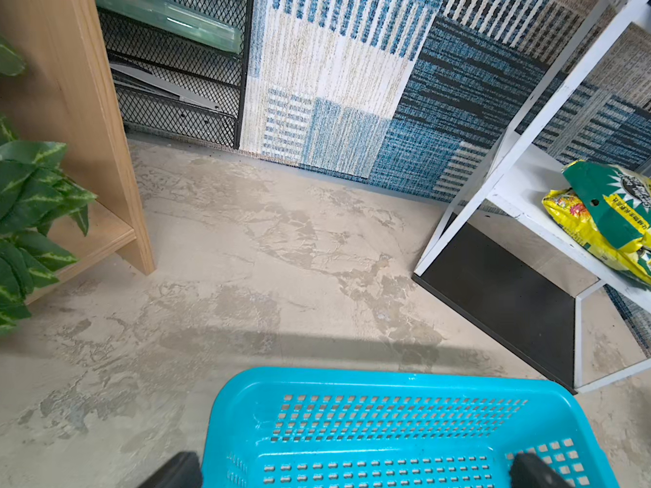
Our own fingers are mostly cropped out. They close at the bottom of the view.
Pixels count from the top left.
How far forward of the tool tip is the yellow bag at pixel (641, 264), along the tool axis? No need to be exact. Tell me briefly. Roughly 0.25 m.
Is the tool tip left of the yellow bag at pixel (641, 264)? Answer yes or no. yes
